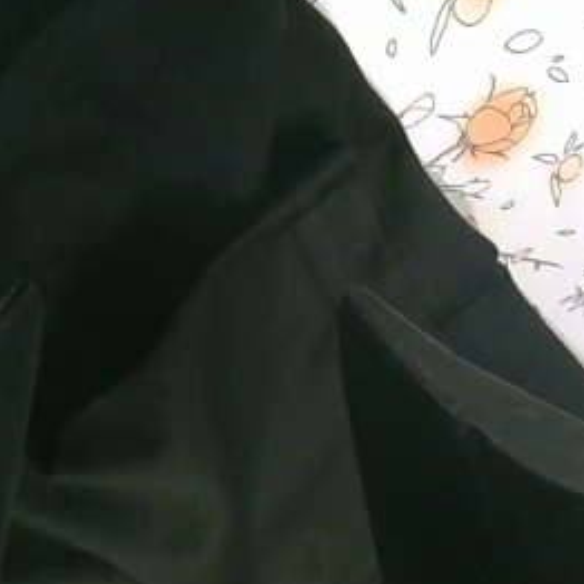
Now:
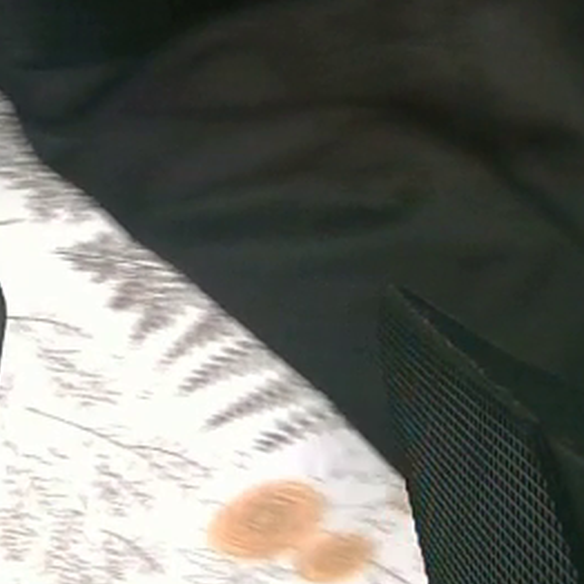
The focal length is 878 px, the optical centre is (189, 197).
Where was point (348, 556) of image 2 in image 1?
out of view
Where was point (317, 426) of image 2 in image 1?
out of view
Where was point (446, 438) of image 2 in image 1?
on the gripper
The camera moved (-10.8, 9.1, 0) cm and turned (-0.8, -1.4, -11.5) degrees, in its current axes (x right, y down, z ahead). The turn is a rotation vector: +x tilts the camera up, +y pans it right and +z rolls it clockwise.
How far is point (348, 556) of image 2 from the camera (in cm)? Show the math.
Same point in image 1: out of view, so can't triangulate
Estimated depth ≈ 31.7 cm
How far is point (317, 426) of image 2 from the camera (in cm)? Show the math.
Same point in image 1: out of view, so can't triangulate
Estimated depth ≈ 27.2 cm
